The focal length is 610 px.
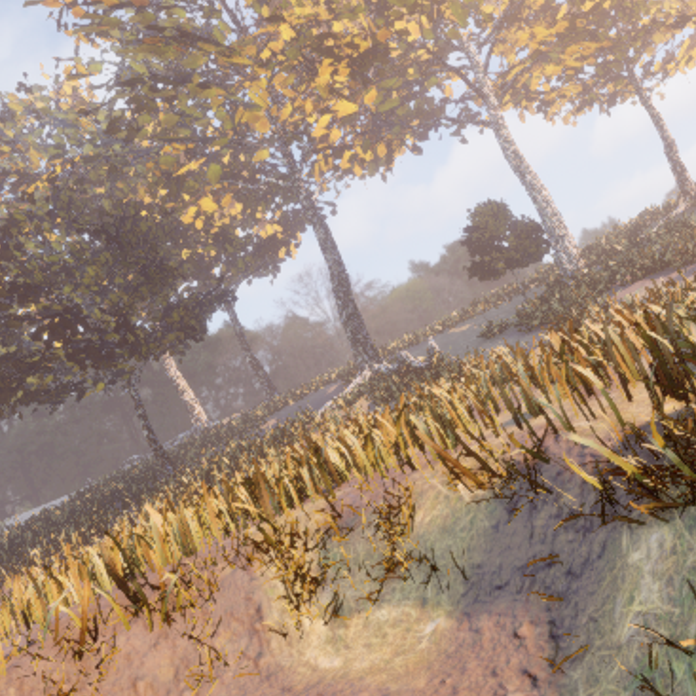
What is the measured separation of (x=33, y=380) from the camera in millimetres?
30817

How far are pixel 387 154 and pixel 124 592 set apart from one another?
36.4 meters

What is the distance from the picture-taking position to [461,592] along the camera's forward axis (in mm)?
7470

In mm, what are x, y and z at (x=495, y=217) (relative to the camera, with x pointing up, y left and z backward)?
(7552, -8342, -34279)

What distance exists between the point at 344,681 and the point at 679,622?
3867 millimetres

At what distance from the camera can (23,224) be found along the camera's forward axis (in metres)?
33.2

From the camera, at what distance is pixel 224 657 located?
8464mm

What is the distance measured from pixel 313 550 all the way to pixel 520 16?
150 feet

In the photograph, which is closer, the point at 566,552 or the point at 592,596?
the point at 592,596

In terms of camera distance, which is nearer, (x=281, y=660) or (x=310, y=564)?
(x=281, y=660)

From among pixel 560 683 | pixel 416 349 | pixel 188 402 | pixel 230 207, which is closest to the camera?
pixel 560 683

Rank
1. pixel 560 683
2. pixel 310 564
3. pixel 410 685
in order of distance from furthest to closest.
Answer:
pixel 310 564 > pixel 410 685 > pixel 560 683

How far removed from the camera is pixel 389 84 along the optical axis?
3400 centimetres

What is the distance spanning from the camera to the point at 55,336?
1080 inches

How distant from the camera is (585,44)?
105 feet

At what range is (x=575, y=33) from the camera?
35.4 metres

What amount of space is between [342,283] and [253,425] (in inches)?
490

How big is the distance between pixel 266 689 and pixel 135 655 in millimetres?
1997

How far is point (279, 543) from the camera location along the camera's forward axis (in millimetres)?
9303

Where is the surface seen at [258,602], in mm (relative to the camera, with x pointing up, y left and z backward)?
(-3608, 1299, -8971)

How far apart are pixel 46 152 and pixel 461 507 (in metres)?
56.9

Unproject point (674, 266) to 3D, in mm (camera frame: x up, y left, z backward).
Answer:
(3172, -12254, -23138)

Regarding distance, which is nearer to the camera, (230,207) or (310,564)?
(310,564)
